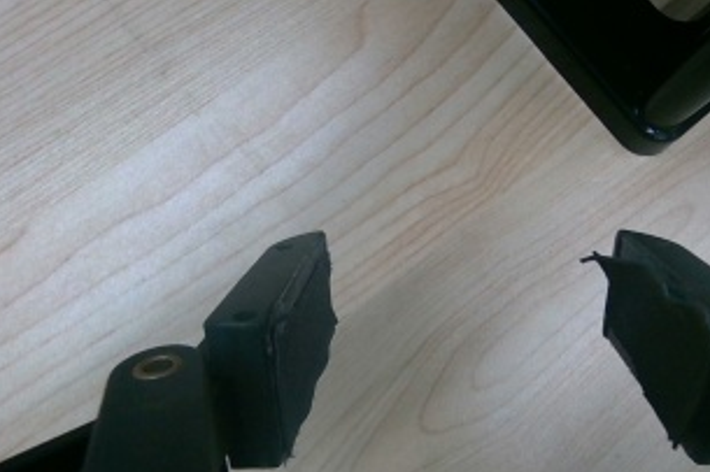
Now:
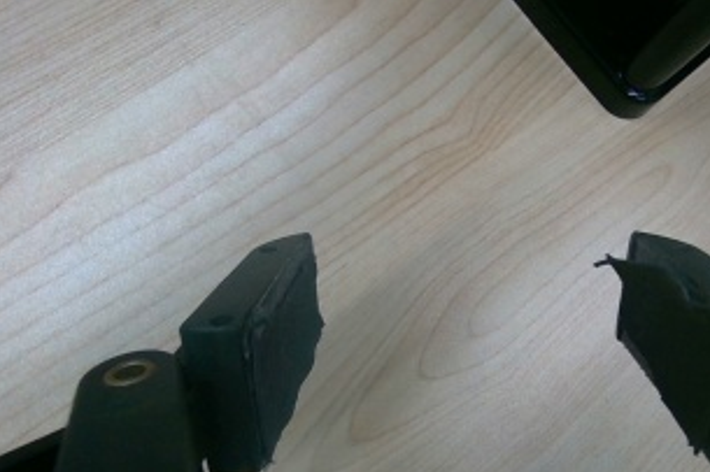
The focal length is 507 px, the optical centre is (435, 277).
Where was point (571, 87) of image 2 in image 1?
[585, 123]
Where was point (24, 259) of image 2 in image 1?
[36, 311]
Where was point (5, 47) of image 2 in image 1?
[21, 104]
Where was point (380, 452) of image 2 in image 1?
out of view
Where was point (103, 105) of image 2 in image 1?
[111, 158]
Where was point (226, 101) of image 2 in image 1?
[230, 149]
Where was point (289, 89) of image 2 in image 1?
[292, 135]
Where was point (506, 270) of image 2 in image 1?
[512, 320]
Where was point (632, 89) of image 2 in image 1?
[648, 126]
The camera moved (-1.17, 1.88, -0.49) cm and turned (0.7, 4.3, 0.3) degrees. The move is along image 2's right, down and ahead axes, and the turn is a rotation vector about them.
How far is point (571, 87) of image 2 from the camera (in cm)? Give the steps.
In image 1: (585, 123)
Lens distortion: small
Corrected for the turn = (585, 123) rotated by (-0.7, -4.3, -0.3) degrees = (543, 132)
Shift in y = 132 - 87 = 45 px
Pixels from centre = 132 - 277 = -145 px
Depth = (focal length * move down - pixels from centre * move ahead) / shift = (507 * 1.88 - (-145) * (-0.49)) / 45 = (953.16 - 71.05) / 45 = 882.11 / 45 = 19.6 cm
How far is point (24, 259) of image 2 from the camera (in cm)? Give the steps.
In image 1: (36, 311)
Lens distortion: small
Corrected for the turn = (36, 311) rotated by (-0.7, -4.3, -0.3) degrees = (-30, 322)
Shift in y = 322 - 259 = 63 px
Pixels from centre = 322 - 277 = 45 px
Depth = (focal length * move down - pixels from centre * move ahead) / shift = (507 * 1.88 - 45 * (-0.49)) / 63 = (953.16 - (-22.05)) / 63 = 975.21 / 63 = 15.5 cm
